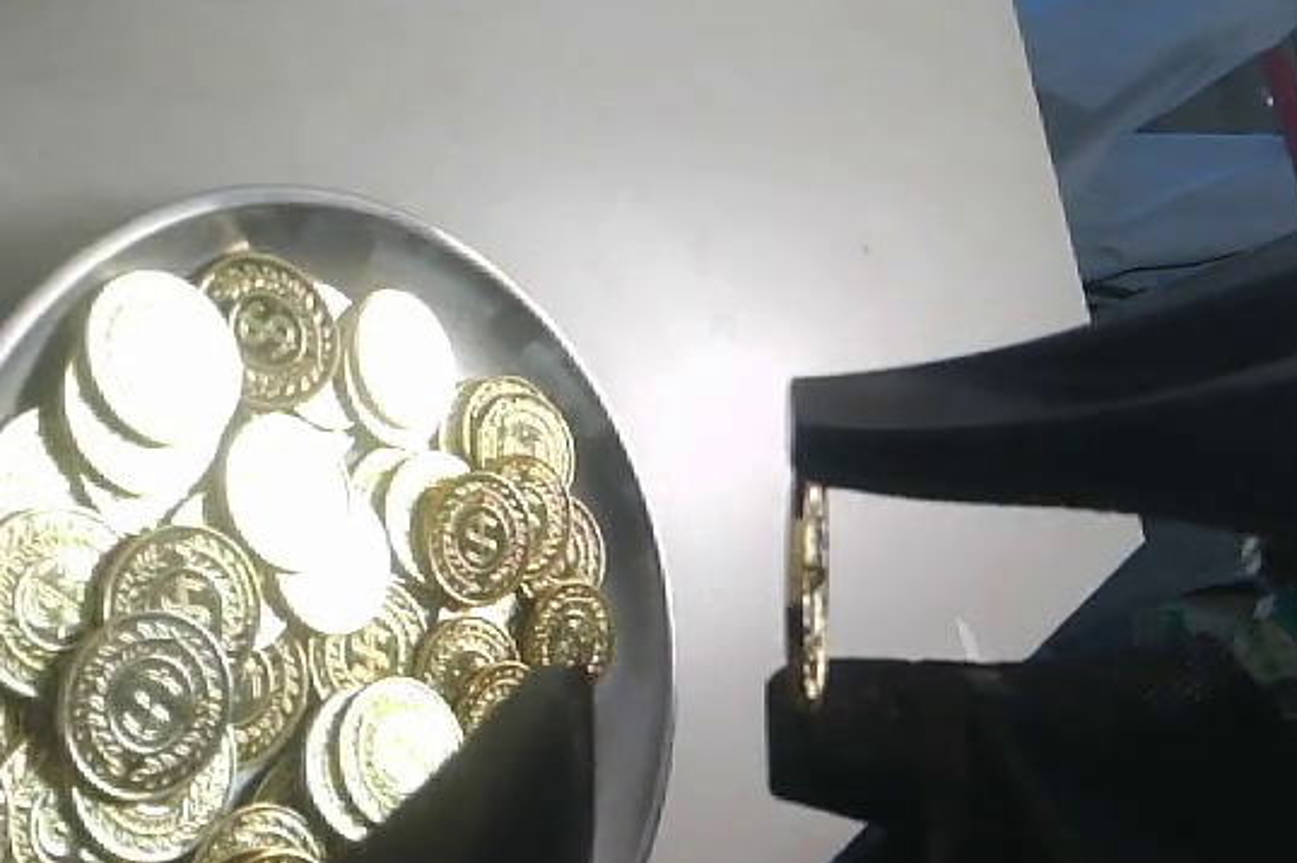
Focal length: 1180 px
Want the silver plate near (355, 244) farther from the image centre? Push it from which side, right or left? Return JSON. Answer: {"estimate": "right"}
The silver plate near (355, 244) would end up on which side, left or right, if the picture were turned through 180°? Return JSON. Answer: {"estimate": "right"}
